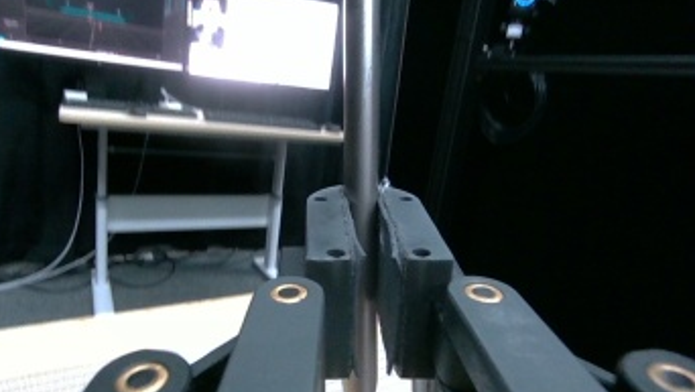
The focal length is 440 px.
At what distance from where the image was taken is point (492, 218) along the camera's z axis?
146.2 centimetres

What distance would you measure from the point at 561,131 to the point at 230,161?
4.468 feet

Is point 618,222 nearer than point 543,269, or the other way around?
point 618,222

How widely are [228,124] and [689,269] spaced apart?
4.295 feet

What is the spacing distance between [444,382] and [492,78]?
1541 mm

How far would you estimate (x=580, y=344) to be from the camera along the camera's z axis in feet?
3.960

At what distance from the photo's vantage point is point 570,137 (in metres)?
1.258

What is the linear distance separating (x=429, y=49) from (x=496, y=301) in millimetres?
1530

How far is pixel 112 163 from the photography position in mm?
1757

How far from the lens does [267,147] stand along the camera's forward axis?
82.58 inches

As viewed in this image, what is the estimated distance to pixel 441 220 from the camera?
5.066 ft

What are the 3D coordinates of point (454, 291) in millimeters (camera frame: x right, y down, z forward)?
(17, 15, 72)

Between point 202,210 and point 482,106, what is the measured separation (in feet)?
3.848

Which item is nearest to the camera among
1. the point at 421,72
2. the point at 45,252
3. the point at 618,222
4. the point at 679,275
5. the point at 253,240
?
the point at 679,275

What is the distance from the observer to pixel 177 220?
5.823ft

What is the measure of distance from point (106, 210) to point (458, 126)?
4.304ft

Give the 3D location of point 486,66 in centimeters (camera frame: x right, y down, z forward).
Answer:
(43.7, -41.2, 143.6)

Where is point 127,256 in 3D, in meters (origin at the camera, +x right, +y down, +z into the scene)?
(-1.010, 0.279, 1.943)

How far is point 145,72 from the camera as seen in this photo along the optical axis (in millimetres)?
1730

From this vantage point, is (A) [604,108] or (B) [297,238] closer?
(A) [604,108]

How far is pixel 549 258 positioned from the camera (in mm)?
1293

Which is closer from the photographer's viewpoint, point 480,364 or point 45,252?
point 480,364

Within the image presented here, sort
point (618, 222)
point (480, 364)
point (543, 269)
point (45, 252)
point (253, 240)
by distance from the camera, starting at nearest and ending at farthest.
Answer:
point (480, 364)
point (618, 222)
point (543, 269)
point (45, 252)
point (253, 240)
